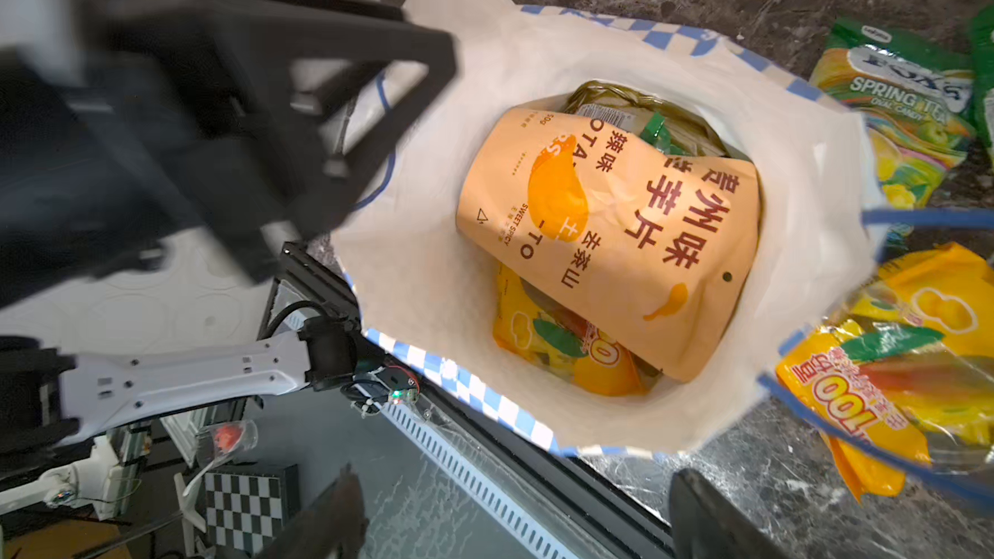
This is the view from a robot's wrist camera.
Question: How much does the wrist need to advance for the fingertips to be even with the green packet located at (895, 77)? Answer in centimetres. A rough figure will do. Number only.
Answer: 27

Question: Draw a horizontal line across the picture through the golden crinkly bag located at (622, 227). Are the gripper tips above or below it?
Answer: below

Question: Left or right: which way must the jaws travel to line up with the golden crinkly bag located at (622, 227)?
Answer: right

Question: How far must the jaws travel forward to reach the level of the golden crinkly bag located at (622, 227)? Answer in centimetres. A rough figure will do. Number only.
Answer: 24

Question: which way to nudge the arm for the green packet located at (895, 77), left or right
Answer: right

